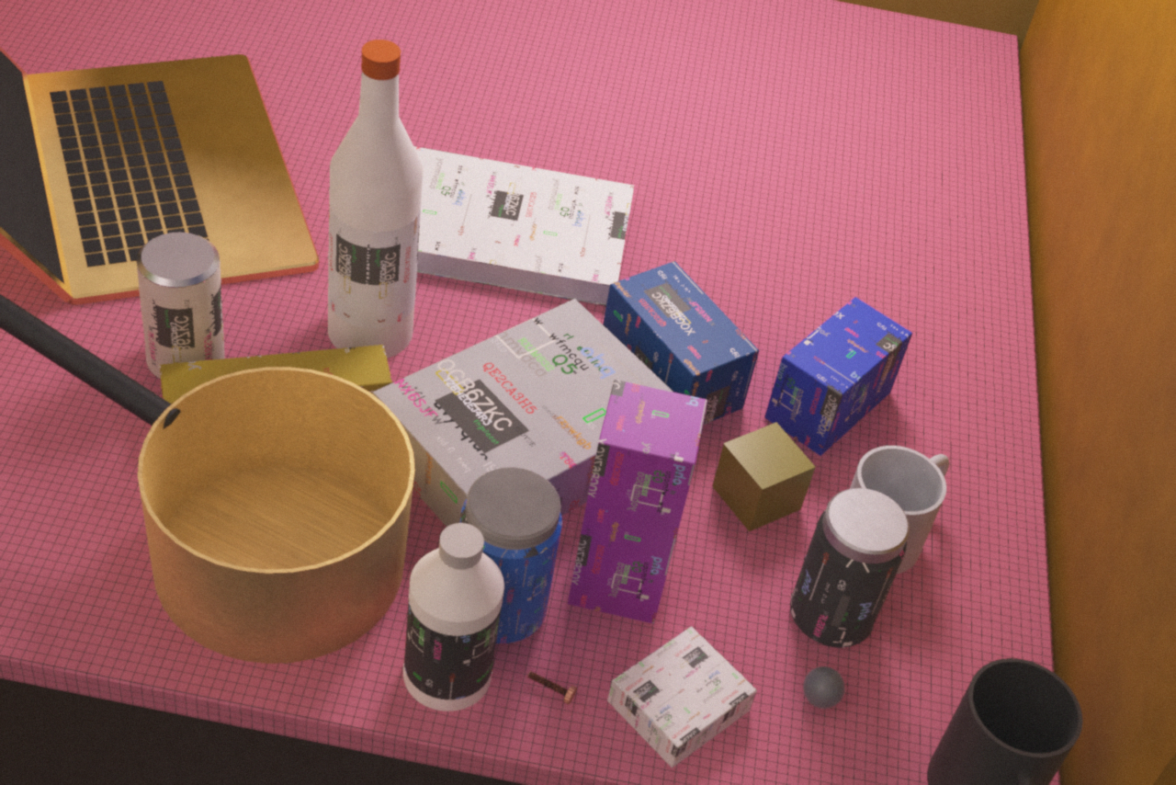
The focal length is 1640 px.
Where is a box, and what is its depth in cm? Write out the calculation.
Pixel: (837, 375)
Opposite edges: (780, 425), (895, 321)
Size in the image = √((895 − 780)² + (425 − 321)²) = 155 px
Physical size ≈ 13.7 cm
Distance = focal length × physical size / size in the image = 1640 × 13.7 / 155 = 145.0 cm
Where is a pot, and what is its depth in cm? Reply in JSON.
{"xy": [261, 501], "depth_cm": 132.3}
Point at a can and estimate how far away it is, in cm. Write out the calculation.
Pixel: (180, 300)
Opposite edges: (175, 232), (188, 361)
Size in the image = √((188 − 175)² + (361 − 232)²) = 130 px
Physical size ≈ 10.8 cm
Distance = focal length × physical size / size in the image = 1640 × 10.8 / 130 = 136.2 cm
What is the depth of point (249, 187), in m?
1.573
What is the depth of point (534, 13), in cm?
185.9
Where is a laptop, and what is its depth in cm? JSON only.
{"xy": [143, 173], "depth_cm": 156.8}
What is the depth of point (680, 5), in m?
1.907
